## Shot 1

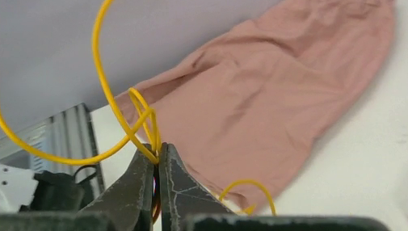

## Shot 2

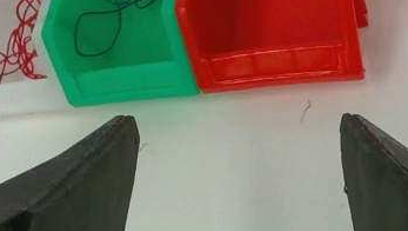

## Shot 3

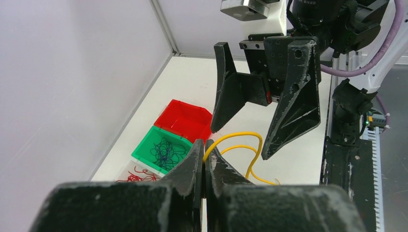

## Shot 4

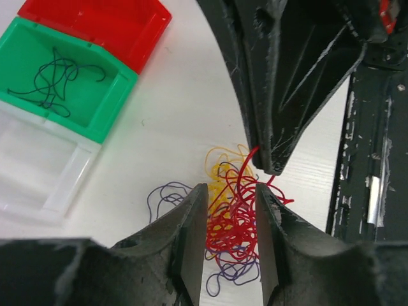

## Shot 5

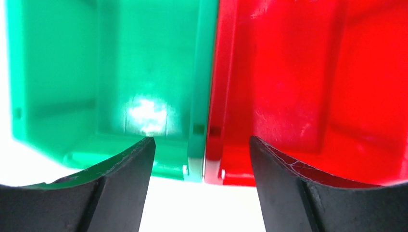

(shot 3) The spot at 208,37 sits 954 mm from the camera.
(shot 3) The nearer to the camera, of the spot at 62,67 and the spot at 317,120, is the spot at 317,120.
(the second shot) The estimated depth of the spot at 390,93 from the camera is 337 mm.
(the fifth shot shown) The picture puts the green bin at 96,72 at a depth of 192 mm.
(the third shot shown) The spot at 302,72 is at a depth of 198 mm.
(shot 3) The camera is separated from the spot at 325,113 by 657 mm.
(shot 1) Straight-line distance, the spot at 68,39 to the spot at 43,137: 218 mm.
